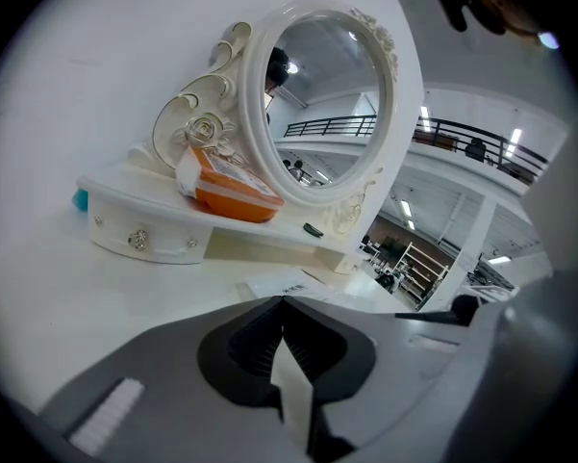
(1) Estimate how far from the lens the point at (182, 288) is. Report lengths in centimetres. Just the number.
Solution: 15.3
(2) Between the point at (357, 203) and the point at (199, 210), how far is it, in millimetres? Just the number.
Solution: 528
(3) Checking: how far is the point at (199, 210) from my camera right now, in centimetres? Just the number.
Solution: 15.4
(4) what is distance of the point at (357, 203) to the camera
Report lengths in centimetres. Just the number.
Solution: 52.4
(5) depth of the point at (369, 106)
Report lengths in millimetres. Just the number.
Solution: 2867
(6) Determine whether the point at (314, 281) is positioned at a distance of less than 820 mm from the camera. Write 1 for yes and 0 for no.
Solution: 1
